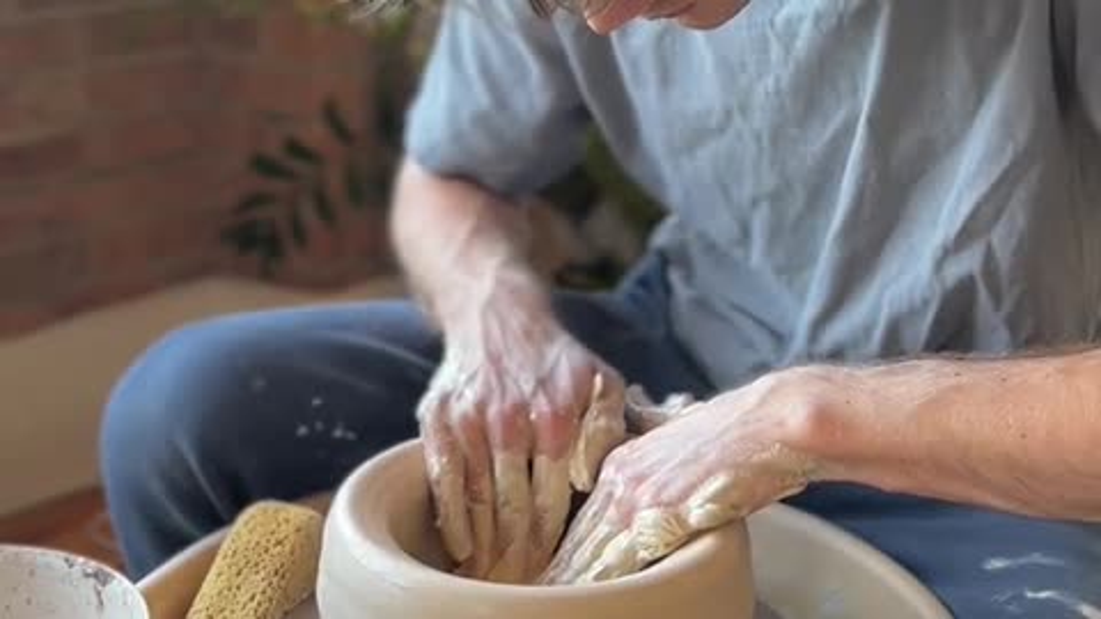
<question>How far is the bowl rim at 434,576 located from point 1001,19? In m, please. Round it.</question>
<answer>About 0.5m.</answer>
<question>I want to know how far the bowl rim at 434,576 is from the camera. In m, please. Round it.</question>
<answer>About 1.6m.</answer>
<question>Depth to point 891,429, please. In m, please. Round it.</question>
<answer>About 1.6m.</answer>
